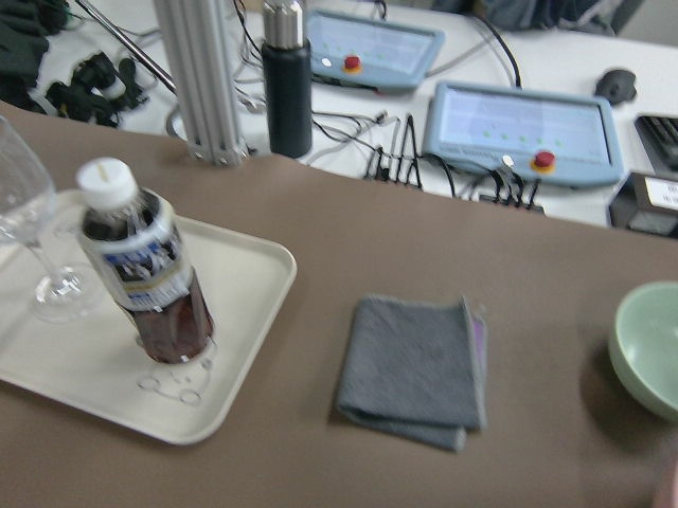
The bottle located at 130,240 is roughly 6.1 centimeters across.
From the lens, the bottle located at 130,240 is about 32.9 centimeters away.
